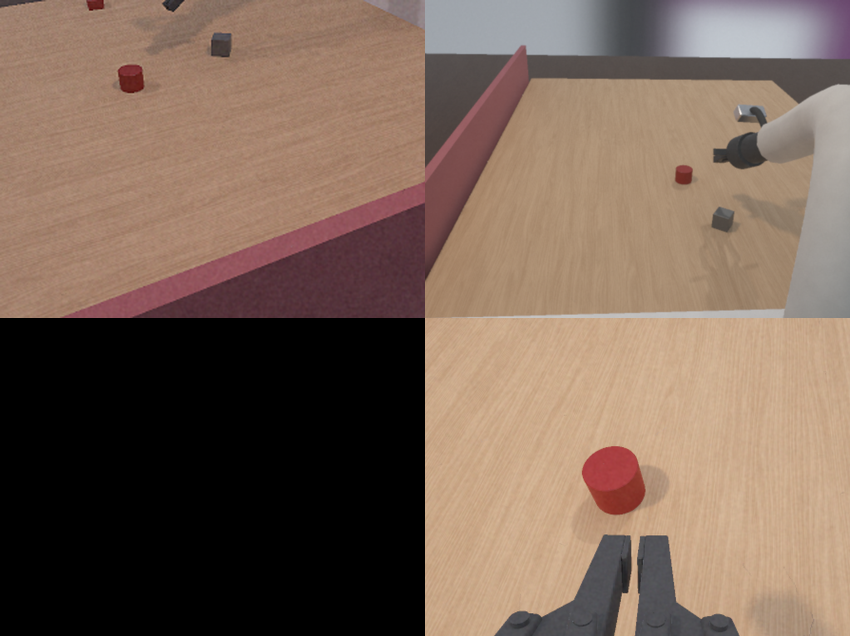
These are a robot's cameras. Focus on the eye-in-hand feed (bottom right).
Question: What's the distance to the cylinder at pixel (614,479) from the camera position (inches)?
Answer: 9.5 inches.

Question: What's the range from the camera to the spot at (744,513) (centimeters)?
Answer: 24.4 centimeters.

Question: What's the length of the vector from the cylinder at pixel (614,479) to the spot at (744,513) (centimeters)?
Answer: 9.7 centimeters.

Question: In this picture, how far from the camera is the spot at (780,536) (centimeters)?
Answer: 22.8 centimeters.

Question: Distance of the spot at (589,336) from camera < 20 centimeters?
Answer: No.

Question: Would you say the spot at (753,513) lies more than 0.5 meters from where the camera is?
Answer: No.

